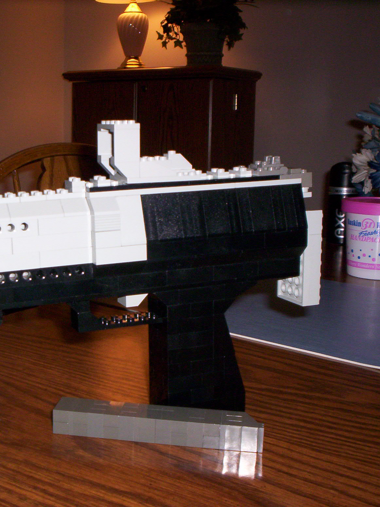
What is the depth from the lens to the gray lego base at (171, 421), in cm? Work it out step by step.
Edge pixels: (53, 414), (263, 433)
Physical size parallel to the image plane ≈ 13.1 cm
Size in pixels = √((263 − 53)² + (433 − 414)²) = 211 px
Focal length ≈ 730 px
Depth = focal length × physical size / size in pixels = 730 × 13.1 / 211 = 45.3 cm
